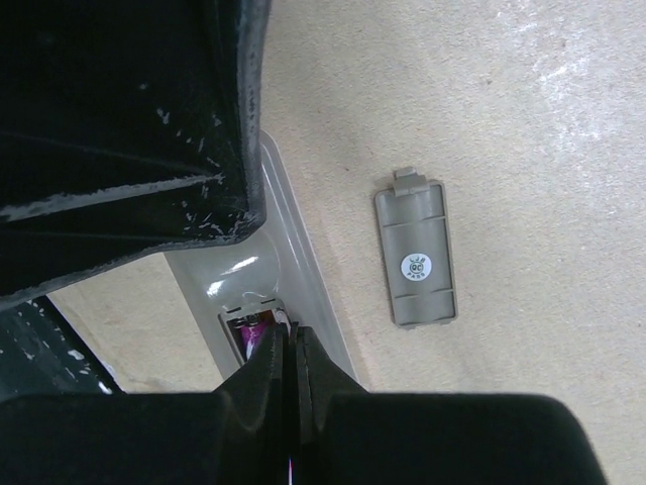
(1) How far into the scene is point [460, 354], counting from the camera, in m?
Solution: 0.180 metres
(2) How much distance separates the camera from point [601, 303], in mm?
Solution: 171 millimetres
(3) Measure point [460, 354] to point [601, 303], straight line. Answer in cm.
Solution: 5.5 centimetres
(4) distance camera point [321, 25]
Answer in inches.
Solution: 5.5 inches
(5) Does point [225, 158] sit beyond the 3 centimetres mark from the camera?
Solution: yes
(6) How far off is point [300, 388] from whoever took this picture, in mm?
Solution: 87 millimetres
